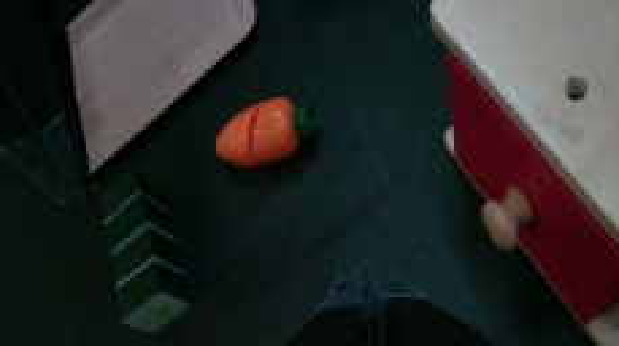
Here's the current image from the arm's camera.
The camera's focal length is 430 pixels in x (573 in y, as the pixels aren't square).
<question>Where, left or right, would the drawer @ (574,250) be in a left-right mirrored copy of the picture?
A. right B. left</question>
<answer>B. left</answer>
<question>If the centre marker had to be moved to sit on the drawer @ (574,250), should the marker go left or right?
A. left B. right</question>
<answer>B. right</answer>
